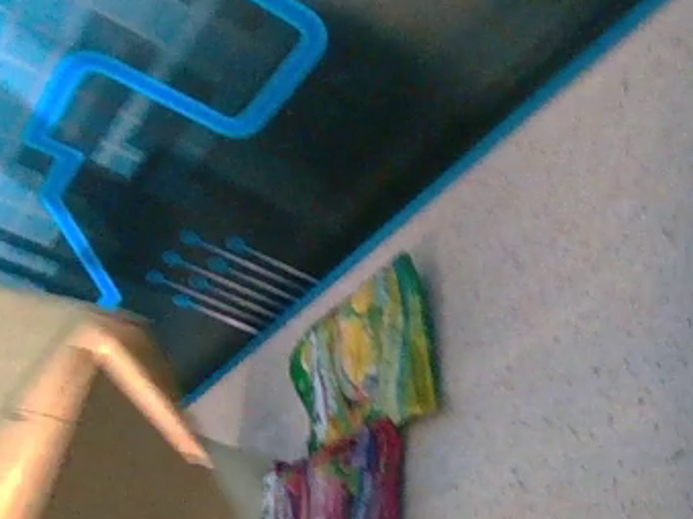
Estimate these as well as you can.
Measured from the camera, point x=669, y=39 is 52 cm away.
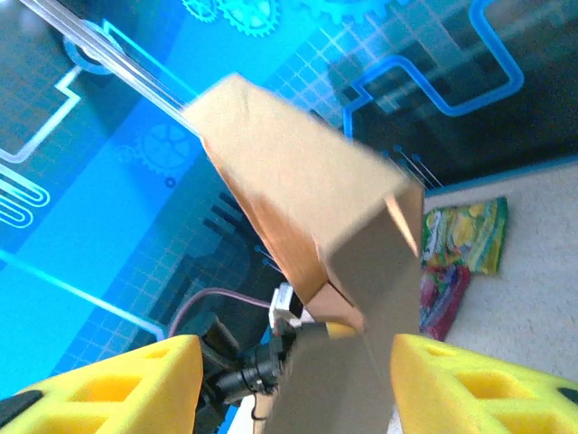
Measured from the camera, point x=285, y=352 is 43 cm away.
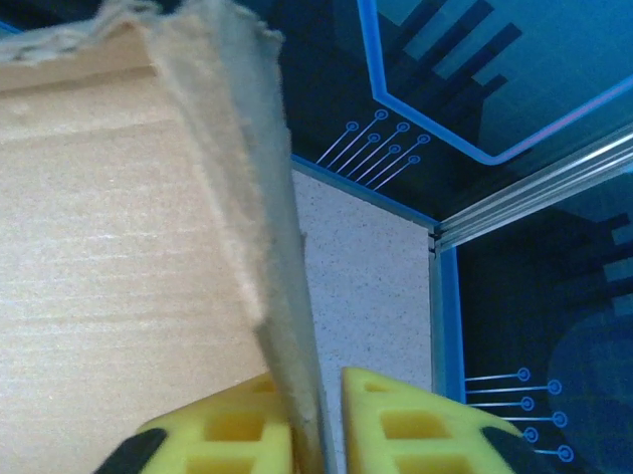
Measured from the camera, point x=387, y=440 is 6 cm away.
